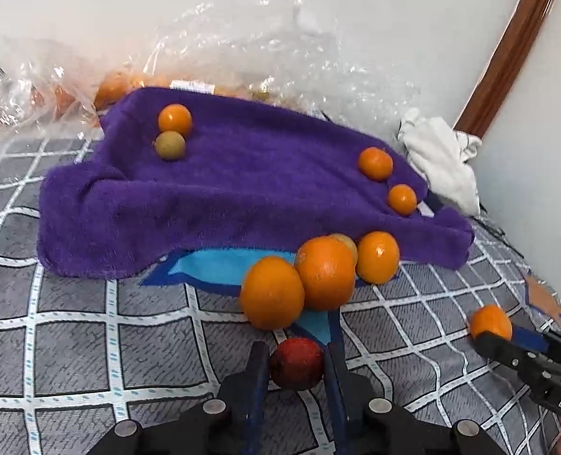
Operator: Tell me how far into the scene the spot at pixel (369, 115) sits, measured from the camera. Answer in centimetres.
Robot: Approx. 47.5 centimetres.
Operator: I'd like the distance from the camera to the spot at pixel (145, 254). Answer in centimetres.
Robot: Approx. 14.2 centimetres.
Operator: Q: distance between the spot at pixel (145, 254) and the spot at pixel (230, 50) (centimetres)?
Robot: Approx. 34.8 centimetres.
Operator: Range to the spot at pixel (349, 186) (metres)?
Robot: Approx. 0.300 metres.
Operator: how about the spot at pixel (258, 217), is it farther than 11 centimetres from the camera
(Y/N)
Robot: Y.
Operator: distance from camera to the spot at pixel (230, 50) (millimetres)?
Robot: Approx. 362 millimetres.
